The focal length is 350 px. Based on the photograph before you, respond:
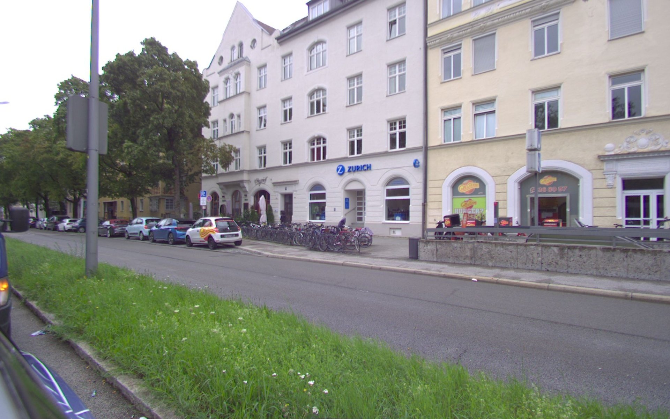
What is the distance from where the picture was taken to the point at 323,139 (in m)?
26.7

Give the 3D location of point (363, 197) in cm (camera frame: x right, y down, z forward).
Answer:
(242, -77, 2514)

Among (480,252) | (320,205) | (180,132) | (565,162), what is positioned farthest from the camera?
(320,205)

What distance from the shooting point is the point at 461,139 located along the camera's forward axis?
19.1m

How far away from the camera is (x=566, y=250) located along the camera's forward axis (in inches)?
351

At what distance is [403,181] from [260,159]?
14921mm

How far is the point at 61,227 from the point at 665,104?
48.5 m

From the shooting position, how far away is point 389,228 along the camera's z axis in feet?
71.8

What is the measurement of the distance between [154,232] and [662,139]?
25.5 m

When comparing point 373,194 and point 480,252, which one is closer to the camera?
point 480,252

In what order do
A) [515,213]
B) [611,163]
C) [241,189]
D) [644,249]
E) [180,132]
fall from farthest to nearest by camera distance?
[241,189]
[180,132]
[515,213]
[611,163]
[644,249]

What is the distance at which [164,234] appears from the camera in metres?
20.9

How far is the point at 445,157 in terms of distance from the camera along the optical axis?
773 inches

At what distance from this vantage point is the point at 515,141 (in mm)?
17281

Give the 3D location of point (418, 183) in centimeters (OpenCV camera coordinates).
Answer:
(526, -141, 2069)

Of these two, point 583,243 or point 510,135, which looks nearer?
point 583,243

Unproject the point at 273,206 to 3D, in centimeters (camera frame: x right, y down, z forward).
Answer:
(-477, -12, 2943)

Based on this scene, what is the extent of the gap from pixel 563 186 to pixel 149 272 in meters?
17.4

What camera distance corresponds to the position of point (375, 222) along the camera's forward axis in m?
22.7

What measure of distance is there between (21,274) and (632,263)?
13117mm

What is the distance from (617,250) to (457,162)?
1147 centimetres

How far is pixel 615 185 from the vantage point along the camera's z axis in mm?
14754

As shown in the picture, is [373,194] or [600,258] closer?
[600,258]
